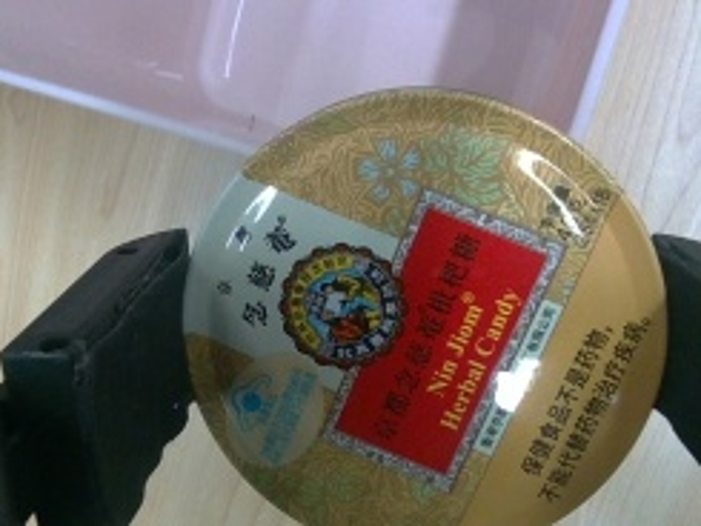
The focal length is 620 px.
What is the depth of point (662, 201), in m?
0.233
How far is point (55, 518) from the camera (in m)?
0.071
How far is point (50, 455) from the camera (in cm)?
6.8
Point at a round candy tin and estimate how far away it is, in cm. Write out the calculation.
Location: (427, 290)
Opposite edges: (187, 321), (665, 321)
Span in pixels = 665 - 187 = 478 px
True span ~ 6.8 cm
Depth = focal length * true span / span in pixels = 620 * 6.8 / 478 = 8.8 cm
